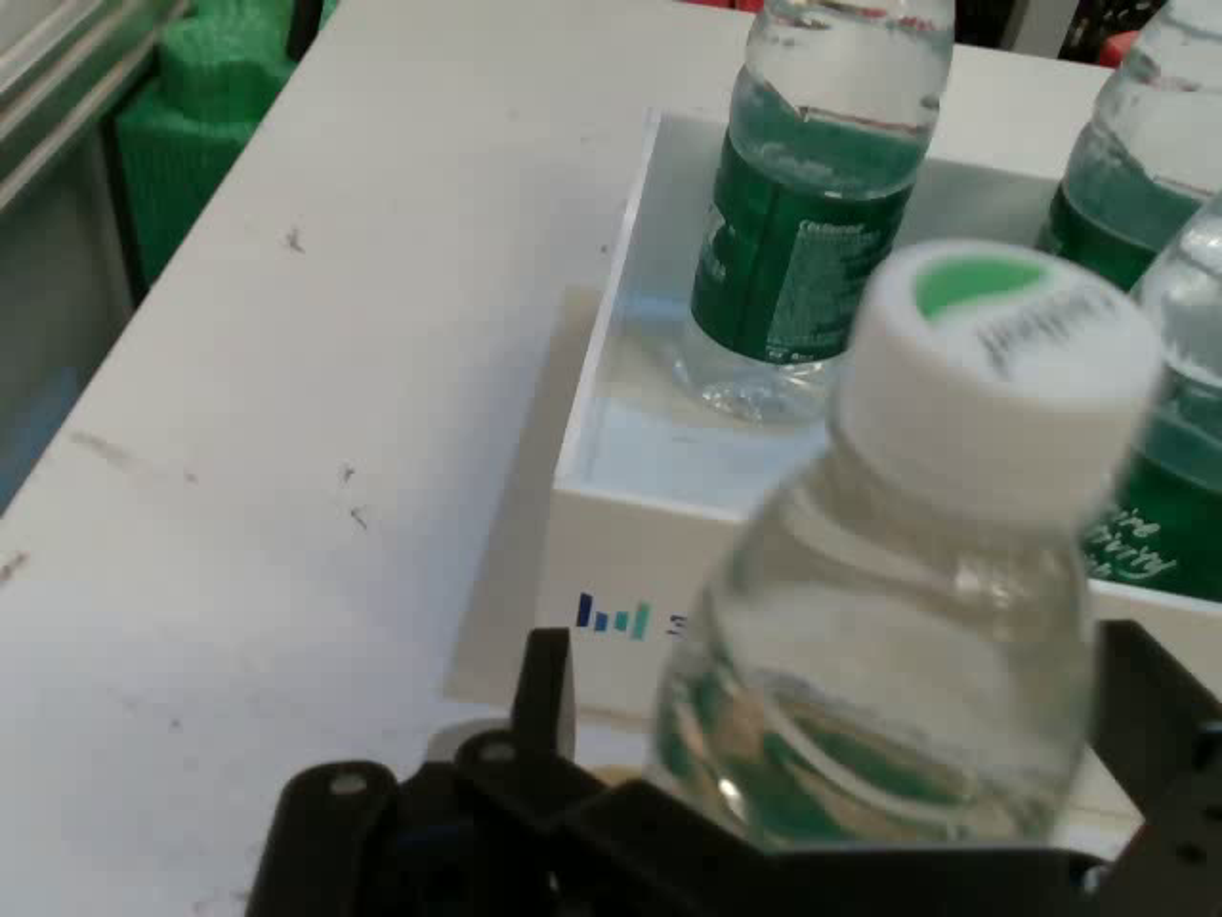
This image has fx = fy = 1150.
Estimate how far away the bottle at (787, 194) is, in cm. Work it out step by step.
Physical span: about 5.7 cm
Edge pixels: (716, 178), (898, 221)
Span in pixels = sqrt((898 - 716)^2 + (221 - 178)^2) = 187 px
Distance from the camera = focal length * physical span / span in pixels = 1150 * 5.7 / 187 = 35.1 cm
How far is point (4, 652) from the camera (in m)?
0.306
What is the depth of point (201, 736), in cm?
29.4
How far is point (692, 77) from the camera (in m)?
0.604
